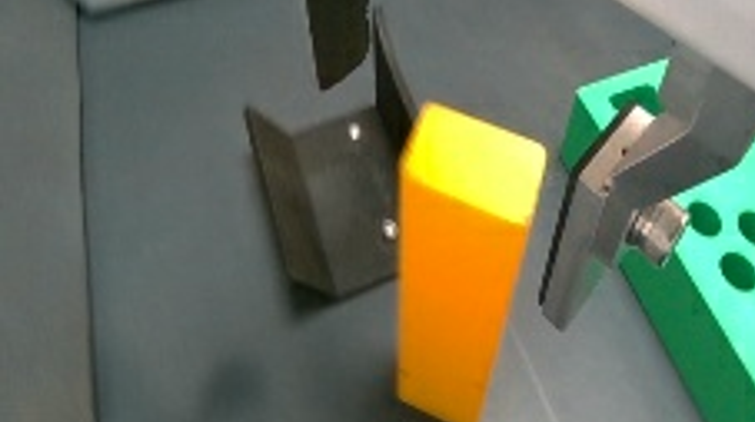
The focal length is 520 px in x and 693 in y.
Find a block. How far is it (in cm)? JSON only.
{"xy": [460, 254], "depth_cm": 20.7}
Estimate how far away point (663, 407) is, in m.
0.32
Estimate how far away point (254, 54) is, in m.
0.45
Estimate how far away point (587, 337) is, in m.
0.34
